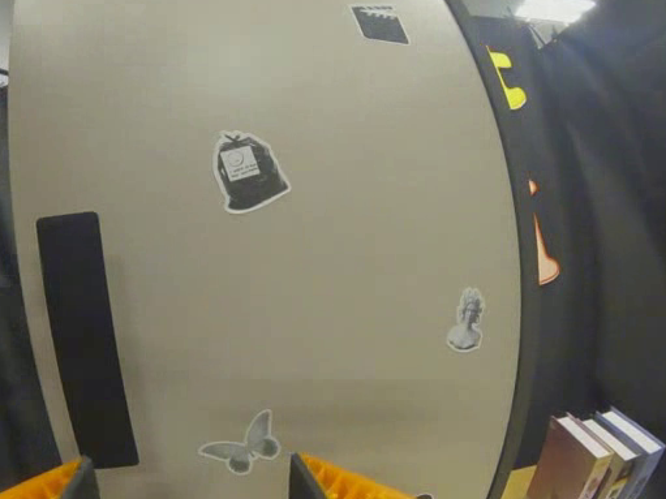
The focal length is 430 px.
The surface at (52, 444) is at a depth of 0.782m.
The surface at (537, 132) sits 0.867m from the camera.
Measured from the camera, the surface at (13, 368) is 0.782m away.
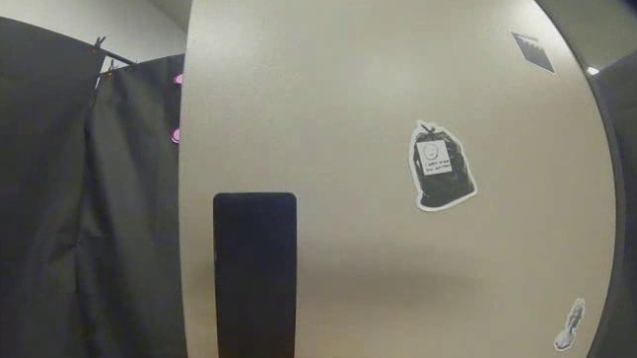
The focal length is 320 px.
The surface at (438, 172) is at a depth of 0.187m.
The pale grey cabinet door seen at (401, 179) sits 0.184m from the camera.
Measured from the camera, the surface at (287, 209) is 0.125m away.
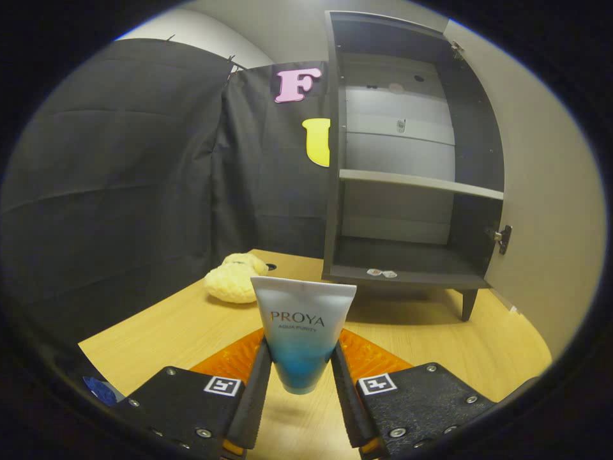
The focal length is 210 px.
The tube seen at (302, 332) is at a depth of 0.095m.
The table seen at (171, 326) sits 0.315m from the camera.
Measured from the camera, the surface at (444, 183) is 0.283m away.
